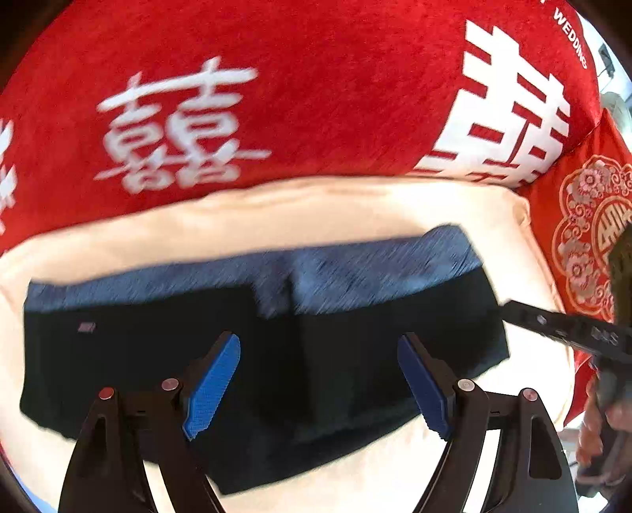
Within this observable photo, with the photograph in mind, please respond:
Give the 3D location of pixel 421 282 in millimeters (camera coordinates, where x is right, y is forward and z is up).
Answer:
(95, 209, -12)

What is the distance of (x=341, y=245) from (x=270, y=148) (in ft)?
0.397

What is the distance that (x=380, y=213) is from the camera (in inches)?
11.42

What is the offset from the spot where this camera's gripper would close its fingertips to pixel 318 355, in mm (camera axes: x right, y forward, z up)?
(1, 33, -26)

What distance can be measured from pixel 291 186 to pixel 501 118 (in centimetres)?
30.9

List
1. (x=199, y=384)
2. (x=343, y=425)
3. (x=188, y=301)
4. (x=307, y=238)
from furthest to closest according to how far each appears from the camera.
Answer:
(x=307, y=238) > (x=188, y=301) > (x=343, y=425) > (x=199, y=384)

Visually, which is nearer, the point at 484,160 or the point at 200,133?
the point at 200,133

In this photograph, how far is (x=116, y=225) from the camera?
235mm

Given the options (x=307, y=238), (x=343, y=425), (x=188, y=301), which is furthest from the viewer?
(x=307, y=238)

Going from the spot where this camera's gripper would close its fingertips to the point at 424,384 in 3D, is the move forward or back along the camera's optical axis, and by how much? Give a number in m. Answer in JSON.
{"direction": "back", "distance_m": 0.049}

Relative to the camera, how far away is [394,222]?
0.289m

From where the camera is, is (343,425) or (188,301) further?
(188,301)

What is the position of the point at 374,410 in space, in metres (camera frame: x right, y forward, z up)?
(0.042, 0.156, -0.104)

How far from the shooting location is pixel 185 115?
0.530ft

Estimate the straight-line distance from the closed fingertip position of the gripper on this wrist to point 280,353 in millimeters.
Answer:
67

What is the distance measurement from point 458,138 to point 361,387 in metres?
0.300

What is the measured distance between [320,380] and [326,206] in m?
0.196

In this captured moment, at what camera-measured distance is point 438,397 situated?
69 mm

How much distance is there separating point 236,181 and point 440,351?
0.879ft

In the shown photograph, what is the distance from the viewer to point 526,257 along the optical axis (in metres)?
0.321

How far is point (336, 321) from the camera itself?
7.12 inches

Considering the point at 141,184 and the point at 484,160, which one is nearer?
the point at 141,184

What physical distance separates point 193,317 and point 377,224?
0.225 m

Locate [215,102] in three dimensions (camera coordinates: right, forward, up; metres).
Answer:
(-0.088, 0.160, 0.143)

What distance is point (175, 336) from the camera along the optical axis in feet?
0.604

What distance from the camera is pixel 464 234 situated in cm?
24.8

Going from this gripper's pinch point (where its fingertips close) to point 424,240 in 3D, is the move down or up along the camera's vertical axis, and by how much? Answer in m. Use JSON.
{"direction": "up", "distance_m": 0.064}
